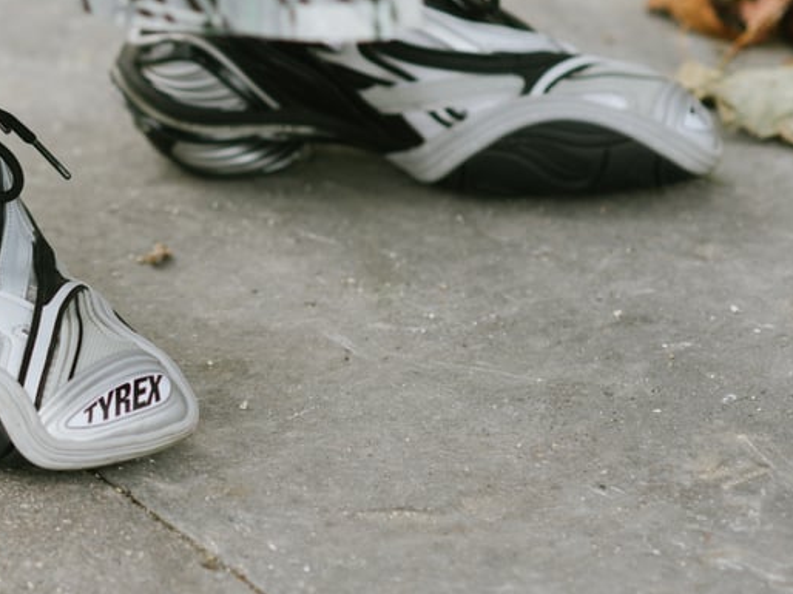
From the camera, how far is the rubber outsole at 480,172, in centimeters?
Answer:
Around 135 cm.
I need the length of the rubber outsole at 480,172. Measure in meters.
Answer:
Around 0.27 m.
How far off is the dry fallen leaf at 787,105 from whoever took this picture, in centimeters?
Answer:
Around 141 cm.
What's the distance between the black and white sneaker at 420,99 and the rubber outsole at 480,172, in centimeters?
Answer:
Around 5 cm.
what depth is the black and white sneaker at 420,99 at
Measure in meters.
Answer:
Around 1.34 m.
